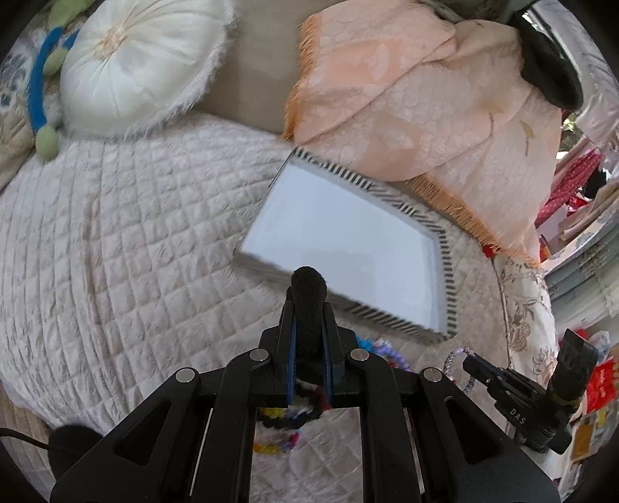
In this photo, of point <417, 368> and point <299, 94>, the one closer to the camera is point <417, 368>.
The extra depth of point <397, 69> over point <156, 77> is 7.1 centimeters.
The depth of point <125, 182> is 26.3 centimeters.
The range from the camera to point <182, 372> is 6.5 centimeters.
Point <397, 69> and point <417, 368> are 49.3 centimeters apart.
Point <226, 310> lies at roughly 23.8 centimeters from the camera.
